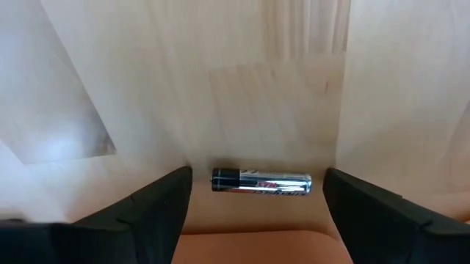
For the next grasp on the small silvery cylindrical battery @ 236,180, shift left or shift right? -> left
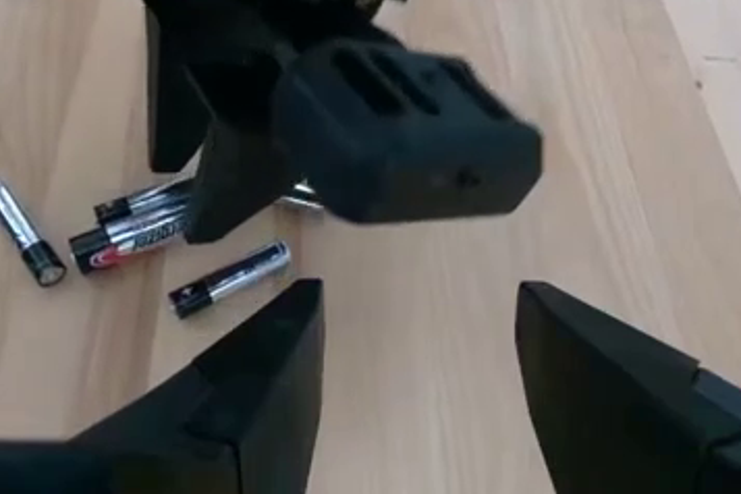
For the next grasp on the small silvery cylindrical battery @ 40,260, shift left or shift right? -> left
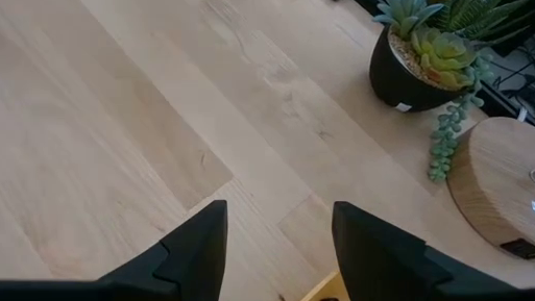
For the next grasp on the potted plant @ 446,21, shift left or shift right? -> right
